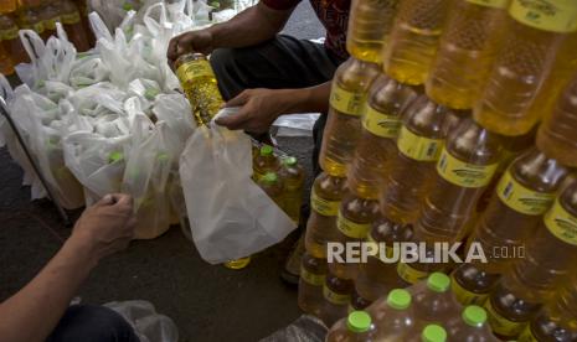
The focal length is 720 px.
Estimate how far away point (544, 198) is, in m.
1.010
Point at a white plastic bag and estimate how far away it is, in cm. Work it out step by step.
Position in the image: (227, 197)
Edge pixels: (201, 127), (248, 254)
Size in the image = sqrt((248 - 201)**2 + (254 - 127)**2) = 135 px
Real size ~ 27.5 cm
Distance = focal length * real size / size in the image = 720 * 27.5 / 135 = 146.7 cm
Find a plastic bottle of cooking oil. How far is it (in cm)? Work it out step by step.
Position in the image: (454, 192)
Edge pixels: (412, 283), (483, 128)
Size in the image = sqrt((483 - 412)**2 + (283 - 128)**2) = 170 px
Real size ~ 25.2 cm
Distance = focal length * real size / size in the image = 720 * 25.2 / 170 = 106.7 cm
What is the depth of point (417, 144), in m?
1.084
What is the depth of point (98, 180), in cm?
158.0
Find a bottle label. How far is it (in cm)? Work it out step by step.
Position in the image: (464, 171)
Edge pixels: (437, 165), (490, 177)
Size in the image = sqrt((490 - 437)**2 + (177 - 165)**2) = 54 px
Real size ~ 8.0 cm
Distance = focal length * real size / size in the image = 720 * 8.0 / 54 = 106.7 cm
